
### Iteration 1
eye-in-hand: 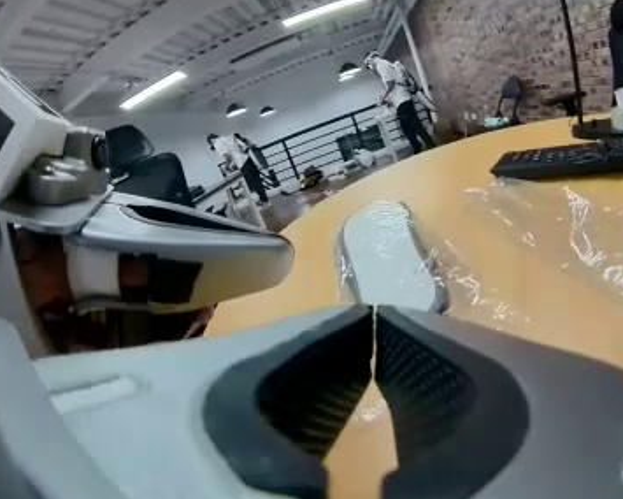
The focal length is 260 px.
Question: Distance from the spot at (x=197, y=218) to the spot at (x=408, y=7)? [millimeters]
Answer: 5291


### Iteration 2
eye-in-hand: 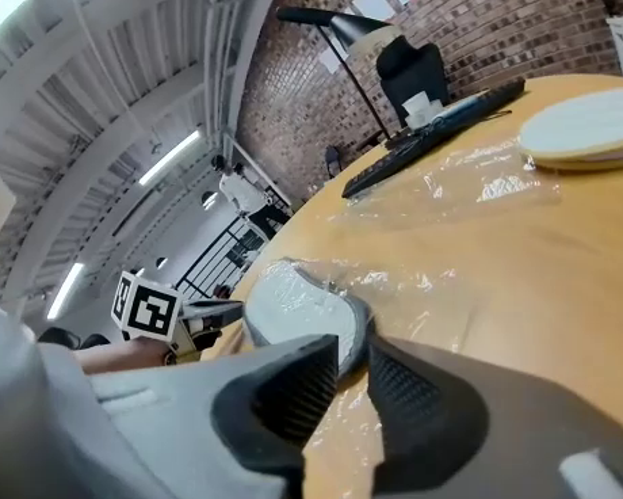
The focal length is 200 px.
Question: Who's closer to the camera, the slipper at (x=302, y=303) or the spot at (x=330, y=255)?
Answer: slipper at (x=302, y=303)

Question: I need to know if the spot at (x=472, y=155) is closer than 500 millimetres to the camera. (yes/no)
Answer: yes

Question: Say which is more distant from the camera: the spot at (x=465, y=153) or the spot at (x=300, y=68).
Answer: spot at (x=300, y=68)

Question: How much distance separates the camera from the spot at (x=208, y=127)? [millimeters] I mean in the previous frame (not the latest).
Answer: 4981

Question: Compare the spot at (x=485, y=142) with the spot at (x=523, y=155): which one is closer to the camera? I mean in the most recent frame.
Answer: spot at (x=523, y=155)

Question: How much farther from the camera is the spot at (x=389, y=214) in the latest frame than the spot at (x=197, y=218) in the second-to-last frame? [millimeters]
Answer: 115

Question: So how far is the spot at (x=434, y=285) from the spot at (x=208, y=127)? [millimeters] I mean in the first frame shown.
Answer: 5786

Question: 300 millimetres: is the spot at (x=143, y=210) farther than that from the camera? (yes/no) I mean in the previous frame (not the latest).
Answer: no

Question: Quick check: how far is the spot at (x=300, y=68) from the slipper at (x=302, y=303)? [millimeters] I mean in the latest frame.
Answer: 2573

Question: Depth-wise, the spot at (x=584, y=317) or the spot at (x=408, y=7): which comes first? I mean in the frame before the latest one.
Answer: spot at (x=584, y=317)

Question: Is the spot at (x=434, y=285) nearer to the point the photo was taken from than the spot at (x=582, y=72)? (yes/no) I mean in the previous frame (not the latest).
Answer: yes

